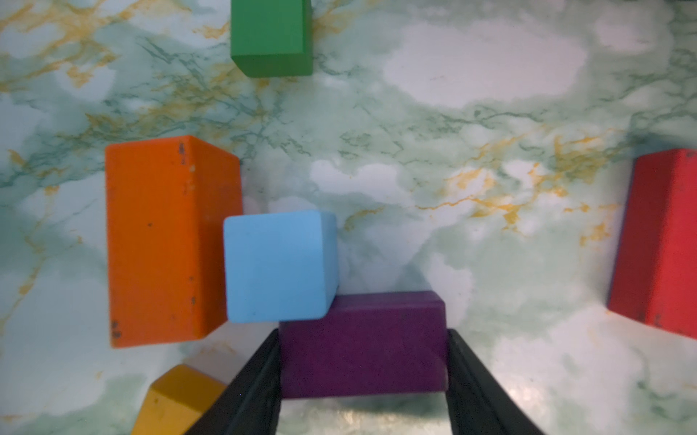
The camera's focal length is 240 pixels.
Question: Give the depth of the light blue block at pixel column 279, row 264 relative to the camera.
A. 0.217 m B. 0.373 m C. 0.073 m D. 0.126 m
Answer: C

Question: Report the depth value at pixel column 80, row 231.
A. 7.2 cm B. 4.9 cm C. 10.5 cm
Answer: C

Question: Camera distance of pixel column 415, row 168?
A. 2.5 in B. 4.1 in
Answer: B

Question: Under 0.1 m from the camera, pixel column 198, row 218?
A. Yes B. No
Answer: A

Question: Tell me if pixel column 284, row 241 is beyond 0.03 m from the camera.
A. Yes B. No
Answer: A

